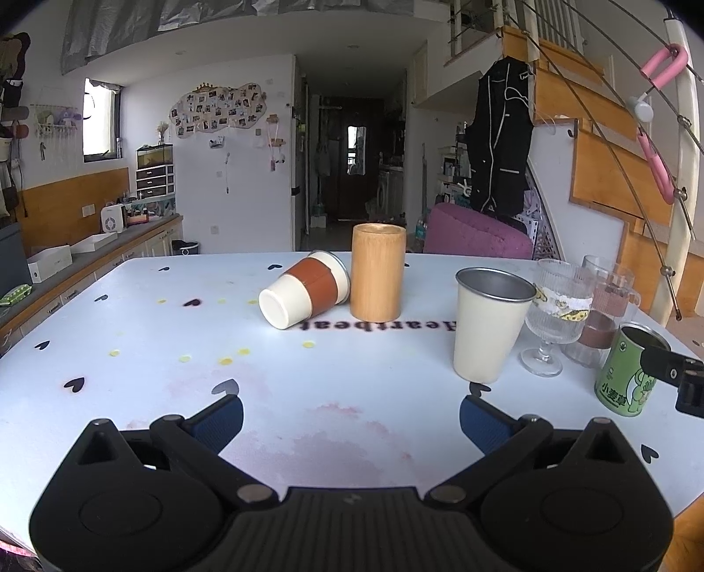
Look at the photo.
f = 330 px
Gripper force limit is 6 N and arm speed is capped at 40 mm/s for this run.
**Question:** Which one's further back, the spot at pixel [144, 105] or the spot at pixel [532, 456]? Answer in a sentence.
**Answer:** The spot at pixel [144, 105] is deeper.

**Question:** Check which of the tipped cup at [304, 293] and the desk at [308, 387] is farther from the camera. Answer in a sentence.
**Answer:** The tipped cup sits farther back.

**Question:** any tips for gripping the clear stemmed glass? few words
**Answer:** Grip gently, keep it upright.

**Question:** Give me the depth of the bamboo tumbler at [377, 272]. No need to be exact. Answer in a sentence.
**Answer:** That's 16 inches.

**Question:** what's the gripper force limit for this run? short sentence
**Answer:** The gripper force limit is 6 N.

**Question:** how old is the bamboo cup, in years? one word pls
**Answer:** Unknown

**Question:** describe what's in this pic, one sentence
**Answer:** A black two-fingered gripper faces a white table with several cups and glasses on it, in a home with a wooden staircase on the right and a hallway at the back.

